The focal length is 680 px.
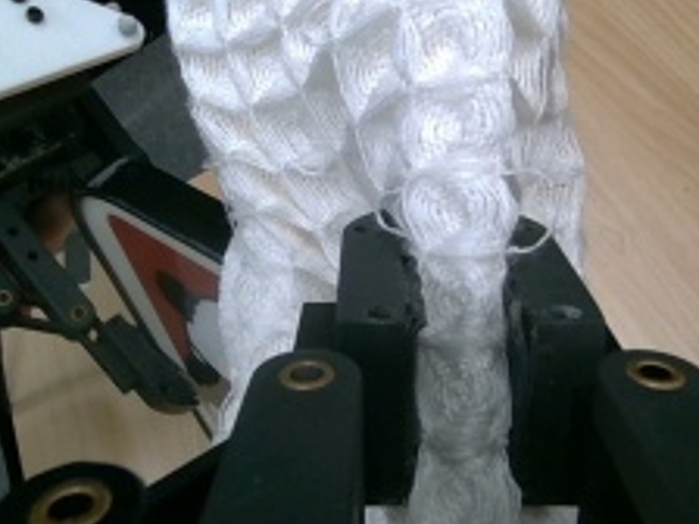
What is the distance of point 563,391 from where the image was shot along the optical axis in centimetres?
7.9

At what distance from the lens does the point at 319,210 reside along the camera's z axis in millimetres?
125

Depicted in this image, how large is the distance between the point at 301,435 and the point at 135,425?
1.382 feet

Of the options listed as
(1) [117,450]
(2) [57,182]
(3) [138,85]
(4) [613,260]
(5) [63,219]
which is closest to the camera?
(2) [57,182]

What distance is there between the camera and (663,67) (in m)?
0.444

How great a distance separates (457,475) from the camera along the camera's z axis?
9.0 centimetres

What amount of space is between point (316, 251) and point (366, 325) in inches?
2.06

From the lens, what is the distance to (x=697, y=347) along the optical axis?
14.67 inches

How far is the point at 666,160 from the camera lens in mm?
419

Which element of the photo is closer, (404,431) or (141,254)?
(404,431)

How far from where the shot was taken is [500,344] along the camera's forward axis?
0.294 ft

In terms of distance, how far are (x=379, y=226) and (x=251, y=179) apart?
1.54 inches

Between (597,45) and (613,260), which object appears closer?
(613,260)

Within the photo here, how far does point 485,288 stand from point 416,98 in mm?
28

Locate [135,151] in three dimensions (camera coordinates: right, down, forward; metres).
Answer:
(-0.075, -0.039, 0.241)

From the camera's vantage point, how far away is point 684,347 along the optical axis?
0.375 m

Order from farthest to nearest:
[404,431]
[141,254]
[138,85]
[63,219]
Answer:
[138,85] > [63,219] > [141,254] > [404,431]

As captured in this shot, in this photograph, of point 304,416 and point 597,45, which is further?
point 597,45

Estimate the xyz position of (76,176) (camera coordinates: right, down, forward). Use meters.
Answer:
(-0.093, -0.030, 0.237)

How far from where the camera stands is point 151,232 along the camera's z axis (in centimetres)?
16.3

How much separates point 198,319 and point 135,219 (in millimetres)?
37

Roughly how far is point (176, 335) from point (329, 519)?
0.159 meters

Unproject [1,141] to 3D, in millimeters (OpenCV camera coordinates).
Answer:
(-111, -39, 221)
